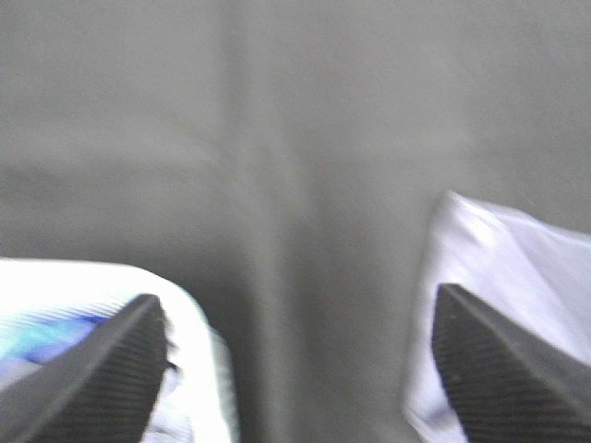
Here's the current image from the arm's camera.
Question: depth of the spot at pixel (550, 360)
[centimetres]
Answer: 8.1 cm.

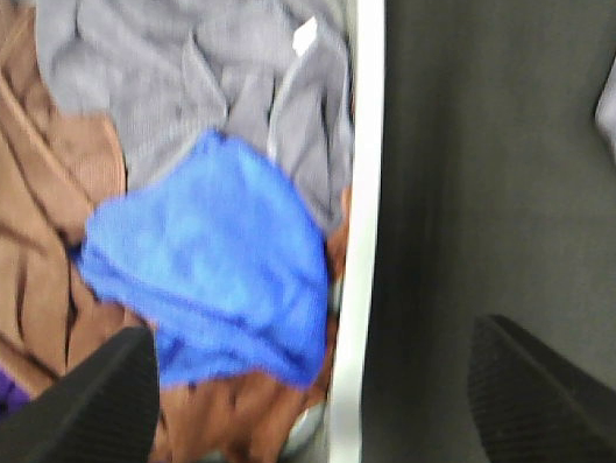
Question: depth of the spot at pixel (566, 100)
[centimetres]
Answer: 39.1 cm.

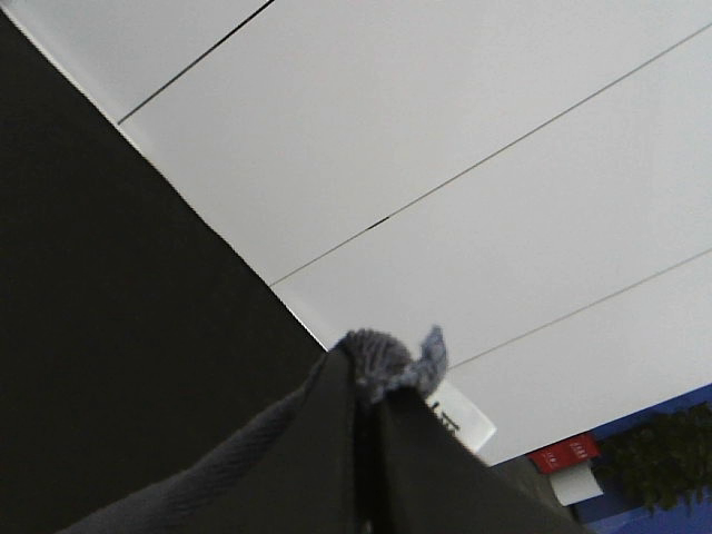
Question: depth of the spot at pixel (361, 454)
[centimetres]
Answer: 10.2 cm.

